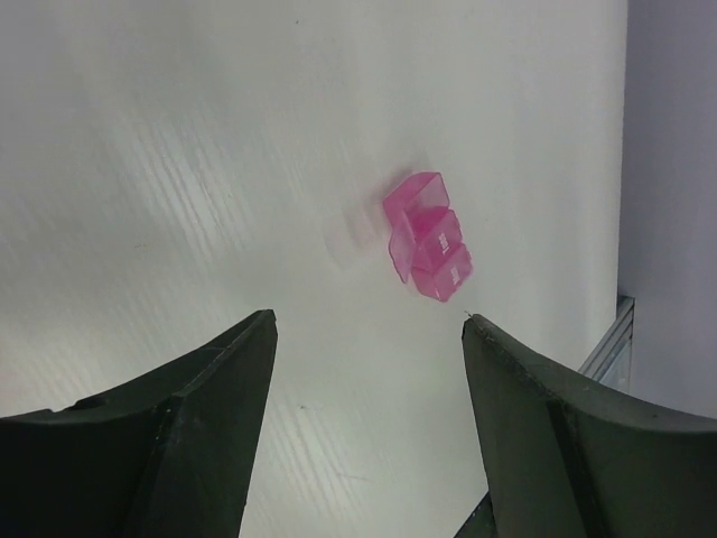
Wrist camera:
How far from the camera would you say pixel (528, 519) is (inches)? Roughly 3.4 in
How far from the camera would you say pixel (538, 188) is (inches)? Roughly 16.2 in
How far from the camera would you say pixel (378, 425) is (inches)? Roughly 12.6 in
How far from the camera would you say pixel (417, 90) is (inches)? Roughly 11.0 in
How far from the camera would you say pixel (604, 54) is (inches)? Roughly 17.7 in
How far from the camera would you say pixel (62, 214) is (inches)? Roughly 6.5 in
